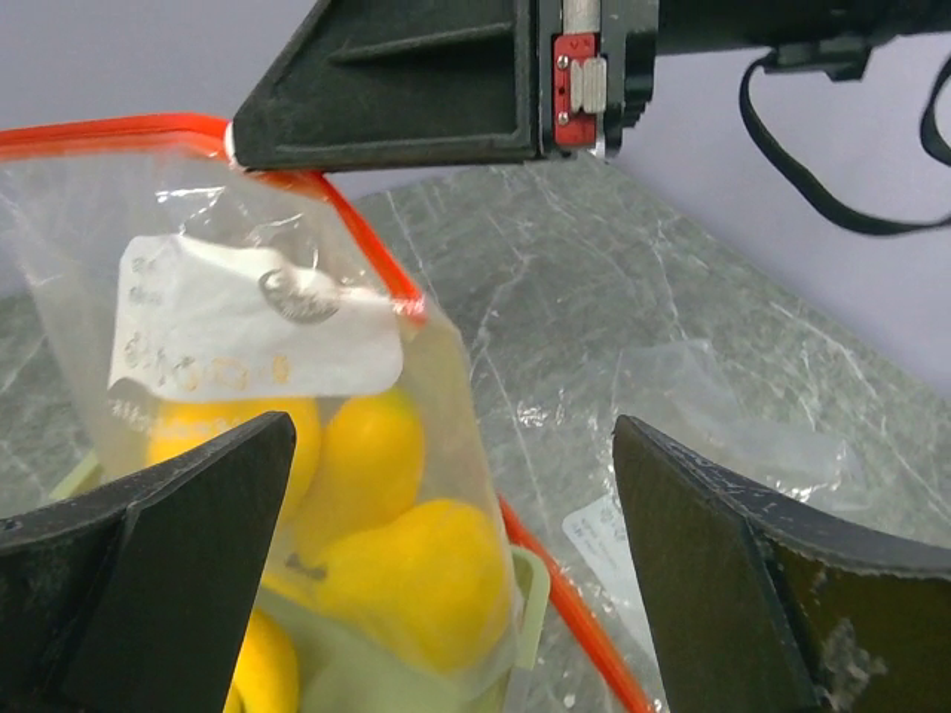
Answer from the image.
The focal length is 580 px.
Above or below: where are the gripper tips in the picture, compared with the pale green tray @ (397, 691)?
The gripper tips appear above the pale green tray @ (397, 691) in the picture.
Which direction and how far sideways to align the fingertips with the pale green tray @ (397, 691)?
For the pale green tray @ (397, 691): 4.9 centimetres left.
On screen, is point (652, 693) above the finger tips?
No.
